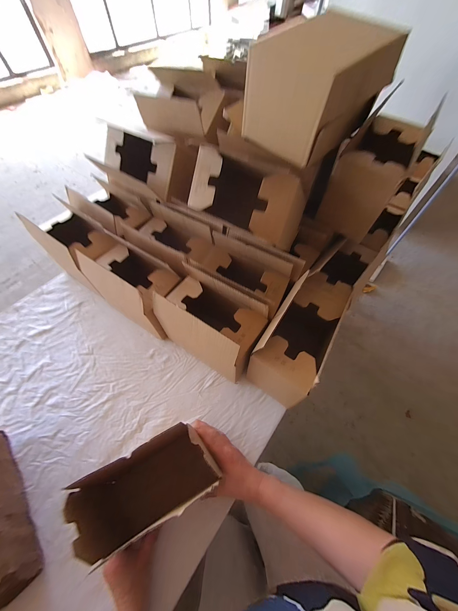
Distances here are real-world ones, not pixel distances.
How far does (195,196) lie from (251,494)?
594 millimetres

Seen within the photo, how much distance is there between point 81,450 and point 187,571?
317 millimetres

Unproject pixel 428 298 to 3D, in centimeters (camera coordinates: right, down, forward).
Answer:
(132.1, -4.4, 148.6)

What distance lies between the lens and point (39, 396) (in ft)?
1.891

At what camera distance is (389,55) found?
1.226 feet

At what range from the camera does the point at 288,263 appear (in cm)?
52.8

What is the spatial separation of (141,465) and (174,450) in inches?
2.43

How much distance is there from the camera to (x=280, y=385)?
1.542ft

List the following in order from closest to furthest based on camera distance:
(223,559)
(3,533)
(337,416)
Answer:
(3,533) < (223,559) < (337,416)

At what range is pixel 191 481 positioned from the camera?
44.7 centimetres

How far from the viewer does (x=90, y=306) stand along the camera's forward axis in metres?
0.716

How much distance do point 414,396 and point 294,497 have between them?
1338 millimetres

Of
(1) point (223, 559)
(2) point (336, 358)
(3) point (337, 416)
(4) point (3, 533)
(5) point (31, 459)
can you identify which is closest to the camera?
(4) point (3, 533)

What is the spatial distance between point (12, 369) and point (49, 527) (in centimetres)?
39.3

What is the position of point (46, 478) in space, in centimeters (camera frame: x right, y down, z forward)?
(-39.2, 37.3, 48.4)

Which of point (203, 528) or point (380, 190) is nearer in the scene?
point (203, 528)

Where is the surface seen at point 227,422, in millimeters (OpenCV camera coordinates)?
(-5, 281, 541)

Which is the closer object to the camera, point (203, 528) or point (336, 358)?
point (203, 528)

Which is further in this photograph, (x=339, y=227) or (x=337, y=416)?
(x=337, y=416)

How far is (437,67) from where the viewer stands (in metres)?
1.115

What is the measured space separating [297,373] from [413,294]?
1.606 meters

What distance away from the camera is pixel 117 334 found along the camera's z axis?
2.163ft

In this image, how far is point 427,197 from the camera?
50.33 inches
